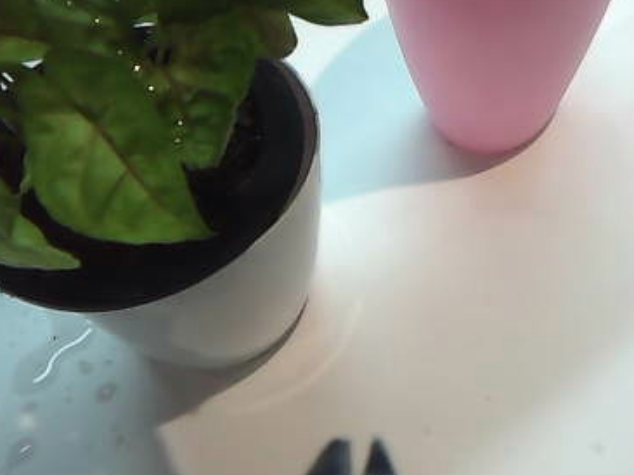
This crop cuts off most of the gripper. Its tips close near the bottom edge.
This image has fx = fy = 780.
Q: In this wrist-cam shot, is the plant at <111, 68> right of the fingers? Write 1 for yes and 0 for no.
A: 0
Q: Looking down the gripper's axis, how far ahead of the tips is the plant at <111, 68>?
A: Around 13.4 cm.
